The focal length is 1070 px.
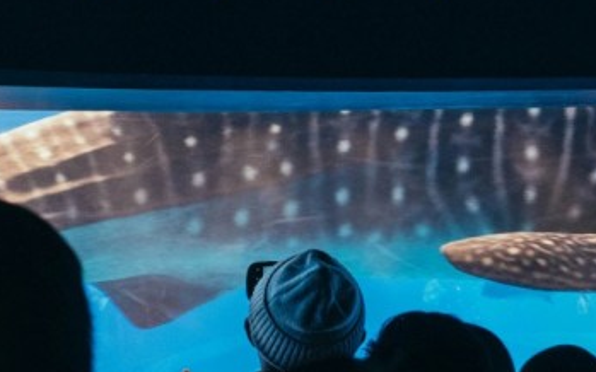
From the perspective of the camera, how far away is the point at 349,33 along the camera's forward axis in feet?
16.9

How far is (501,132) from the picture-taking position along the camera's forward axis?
7.71m

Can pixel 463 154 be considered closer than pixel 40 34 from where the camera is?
No

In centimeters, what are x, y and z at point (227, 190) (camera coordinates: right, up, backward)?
(-48, -3, -736)

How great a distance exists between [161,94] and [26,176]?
219 centimetres

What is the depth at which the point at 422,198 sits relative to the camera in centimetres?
769

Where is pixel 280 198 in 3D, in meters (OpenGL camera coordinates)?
(-0.12, -0.09, -7.47)

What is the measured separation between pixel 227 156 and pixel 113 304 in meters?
1.29

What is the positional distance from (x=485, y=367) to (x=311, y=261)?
62cm

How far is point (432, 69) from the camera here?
526 cm

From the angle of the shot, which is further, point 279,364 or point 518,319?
point 518,319

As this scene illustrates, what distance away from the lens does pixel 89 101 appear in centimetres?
509

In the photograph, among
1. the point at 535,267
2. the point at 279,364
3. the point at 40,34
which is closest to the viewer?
the point at 279,364

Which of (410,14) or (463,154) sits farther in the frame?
(463,154)

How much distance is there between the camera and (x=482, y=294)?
8758mm

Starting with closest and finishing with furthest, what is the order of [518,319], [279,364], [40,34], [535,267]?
[279,364]
[40,34]
[535,267]
[518,319]

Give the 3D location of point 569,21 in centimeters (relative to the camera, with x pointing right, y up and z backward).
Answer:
(136, 82, -543)

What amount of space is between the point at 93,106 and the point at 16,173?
193cm

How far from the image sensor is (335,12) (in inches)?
202

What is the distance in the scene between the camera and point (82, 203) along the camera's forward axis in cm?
701

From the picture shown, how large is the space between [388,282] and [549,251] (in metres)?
1.44

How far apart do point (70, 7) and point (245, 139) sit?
273 cm

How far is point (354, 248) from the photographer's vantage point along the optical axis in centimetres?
768
